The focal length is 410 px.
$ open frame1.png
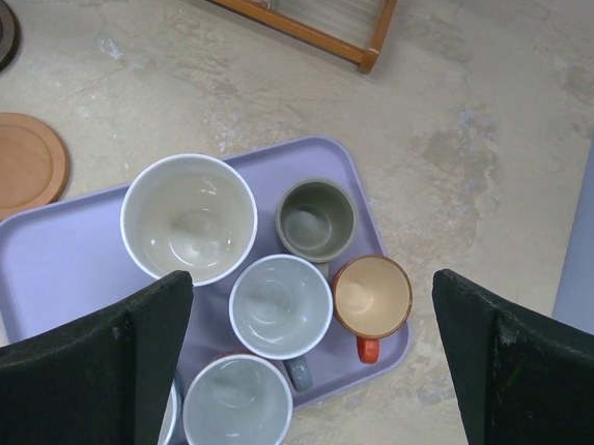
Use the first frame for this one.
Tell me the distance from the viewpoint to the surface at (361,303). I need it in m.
0.33 m.
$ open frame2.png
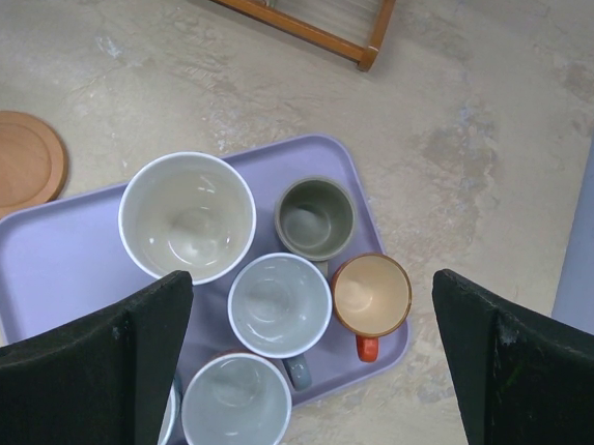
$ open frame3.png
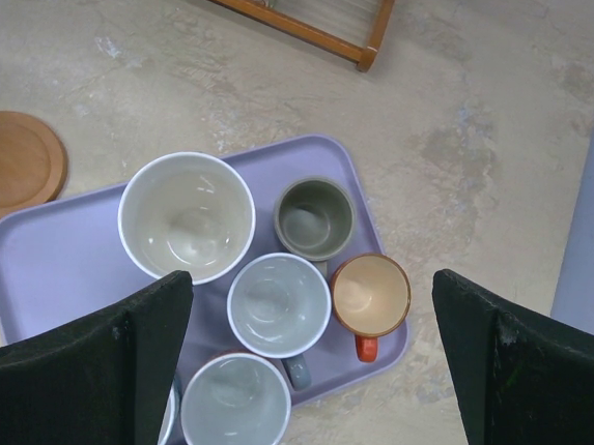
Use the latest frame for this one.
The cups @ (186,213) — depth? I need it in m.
0.31 m.
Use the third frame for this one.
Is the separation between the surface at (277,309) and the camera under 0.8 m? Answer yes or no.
Yes.
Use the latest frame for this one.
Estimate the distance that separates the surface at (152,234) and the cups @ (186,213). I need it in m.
0.03 m.
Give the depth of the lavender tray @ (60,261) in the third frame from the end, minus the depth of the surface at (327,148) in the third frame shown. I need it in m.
-0.05 m.
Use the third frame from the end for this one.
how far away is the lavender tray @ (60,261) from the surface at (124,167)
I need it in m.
0.09 m.
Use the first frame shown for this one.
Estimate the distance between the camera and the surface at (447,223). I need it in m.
0.40 m.
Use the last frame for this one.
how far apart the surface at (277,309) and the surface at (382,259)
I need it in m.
0.10 m.
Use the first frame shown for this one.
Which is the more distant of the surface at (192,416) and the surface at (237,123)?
The surface at (237,123).
